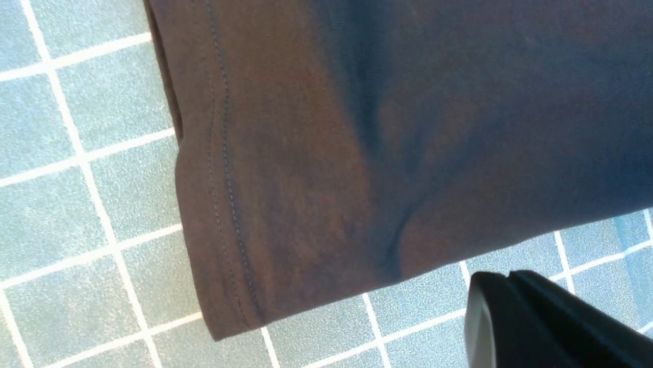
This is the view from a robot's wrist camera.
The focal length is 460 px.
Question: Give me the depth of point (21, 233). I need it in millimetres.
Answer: 189 millimetres.

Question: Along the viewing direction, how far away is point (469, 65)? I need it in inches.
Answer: 8.0 inches.

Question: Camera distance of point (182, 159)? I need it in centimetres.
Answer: 19.3 centimetres.

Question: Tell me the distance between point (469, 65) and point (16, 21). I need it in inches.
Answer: 7.4 inches.

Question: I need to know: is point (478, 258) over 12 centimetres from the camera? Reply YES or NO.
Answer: YES.

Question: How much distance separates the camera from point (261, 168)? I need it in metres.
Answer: 0.196 metres.

